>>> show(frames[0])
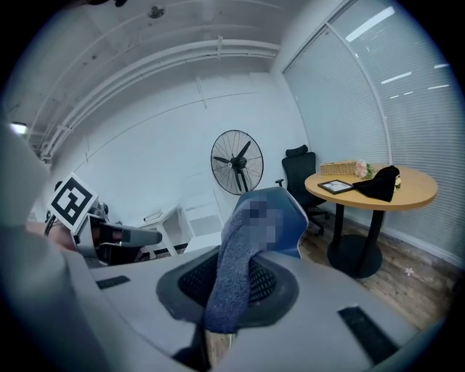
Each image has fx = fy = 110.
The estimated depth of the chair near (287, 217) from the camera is 0.54 m.
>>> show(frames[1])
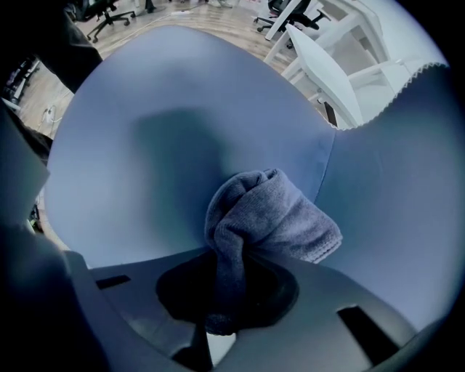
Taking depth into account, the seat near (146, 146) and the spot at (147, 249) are 0.10 m apart.
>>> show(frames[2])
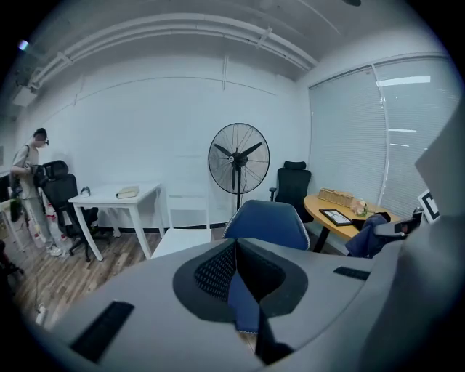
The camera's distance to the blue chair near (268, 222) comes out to 0.54 m.
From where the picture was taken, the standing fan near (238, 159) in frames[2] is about 1.16 m away.
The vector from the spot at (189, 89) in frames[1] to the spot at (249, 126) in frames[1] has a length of 0.08 m.
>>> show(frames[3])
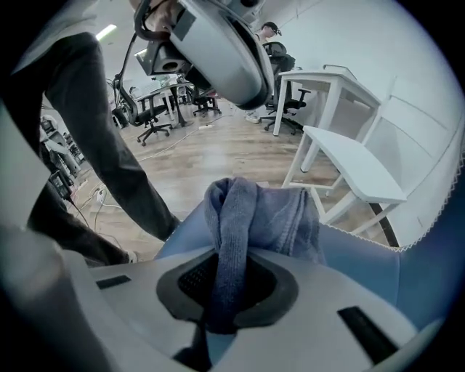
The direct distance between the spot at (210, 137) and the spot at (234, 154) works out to 0.51 m.
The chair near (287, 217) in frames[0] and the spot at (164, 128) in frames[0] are 1.82 m apart.
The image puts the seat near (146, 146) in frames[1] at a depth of 0.08 m.
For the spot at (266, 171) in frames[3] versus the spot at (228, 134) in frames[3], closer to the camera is the spot at (266, 171) in frames[3].
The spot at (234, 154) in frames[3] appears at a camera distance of 1.01 m.
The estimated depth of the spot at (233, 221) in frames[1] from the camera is 0.10 m.
